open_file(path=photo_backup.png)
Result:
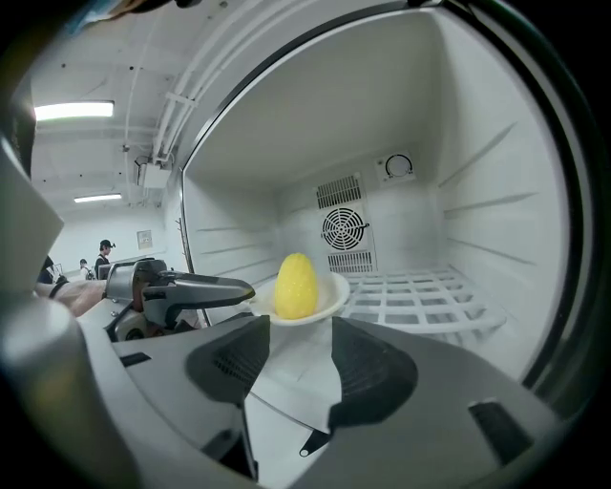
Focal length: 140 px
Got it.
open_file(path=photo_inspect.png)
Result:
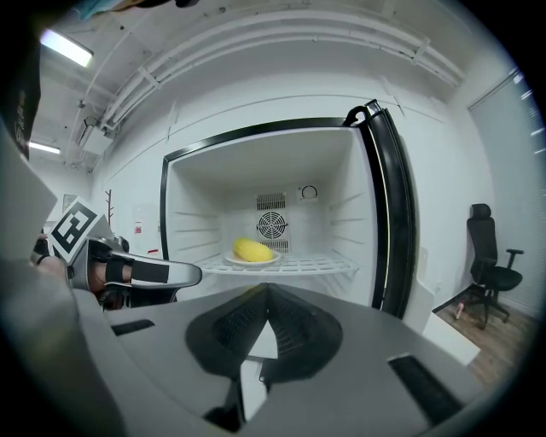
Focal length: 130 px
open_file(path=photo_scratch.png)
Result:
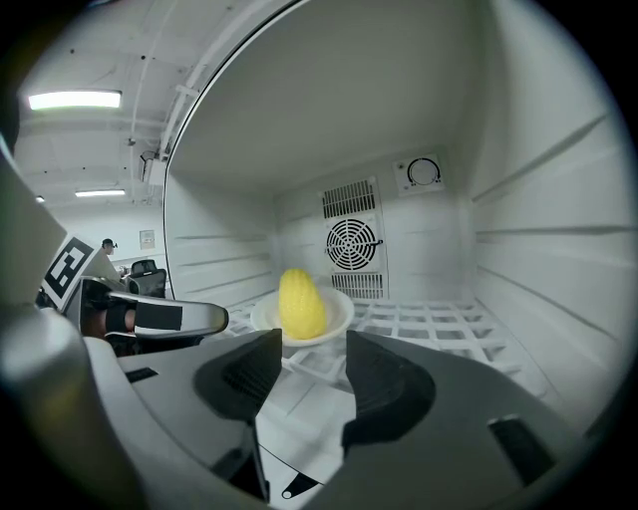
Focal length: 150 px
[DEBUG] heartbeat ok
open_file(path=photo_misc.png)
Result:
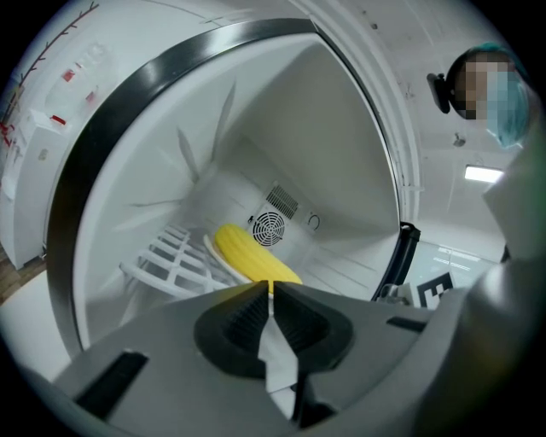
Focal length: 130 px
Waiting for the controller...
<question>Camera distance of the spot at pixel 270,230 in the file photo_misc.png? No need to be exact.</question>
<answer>298 millimeters</answer>
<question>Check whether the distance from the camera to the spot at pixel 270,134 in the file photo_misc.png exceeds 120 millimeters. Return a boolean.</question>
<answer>True</answer>
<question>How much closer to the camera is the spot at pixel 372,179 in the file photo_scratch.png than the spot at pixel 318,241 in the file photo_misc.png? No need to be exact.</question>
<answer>168 millimeters</answer>
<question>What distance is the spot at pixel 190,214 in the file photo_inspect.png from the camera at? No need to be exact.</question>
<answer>287 millimeters</answer>
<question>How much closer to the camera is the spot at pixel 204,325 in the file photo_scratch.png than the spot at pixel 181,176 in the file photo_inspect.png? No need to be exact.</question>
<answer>162 millimeters</answer>
